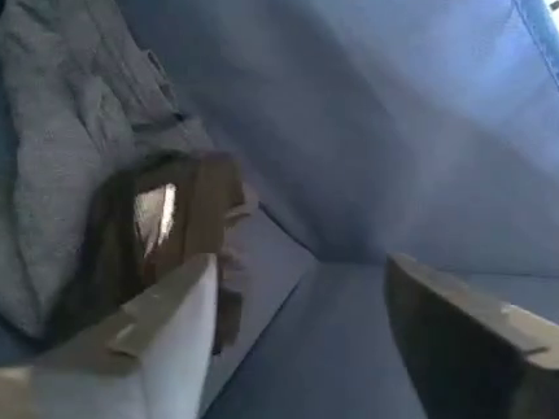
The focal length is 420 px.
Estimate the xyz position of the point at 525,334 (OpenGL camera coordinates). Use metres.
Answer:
(0.038, -0.019, -0.066)

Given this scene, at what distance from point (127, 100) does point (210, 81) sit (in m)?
0.062

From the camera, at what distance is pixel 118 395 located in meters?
0.050

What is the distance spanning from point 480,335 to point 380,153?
210 mm

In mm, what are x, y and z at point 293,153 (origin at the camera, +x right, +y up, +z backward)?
(10, 42, -315)

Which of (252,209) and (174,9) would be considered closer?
(174,9)

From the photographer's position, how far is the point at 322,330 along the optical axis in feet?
1.145

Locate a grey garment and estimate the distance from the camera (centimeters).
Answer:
[55, 167], 25.6 centimeters

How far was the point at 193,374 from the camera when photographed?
0.279ft

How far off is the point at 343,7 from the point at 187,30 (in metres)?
0.119

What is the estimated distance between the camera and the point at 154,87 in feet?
1.011

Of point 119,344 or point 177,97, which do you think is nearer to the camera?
point 119,344

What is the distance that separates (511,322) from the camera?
0.070 m

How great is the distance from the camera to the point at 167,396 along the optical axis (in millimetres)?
69

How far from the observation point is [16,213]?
255mm

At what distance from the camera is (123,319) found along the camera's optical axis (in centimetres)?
6.9

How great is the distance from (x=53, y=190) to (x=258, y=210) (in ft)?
0.606

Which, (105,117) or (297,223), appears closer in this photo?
(105,117)
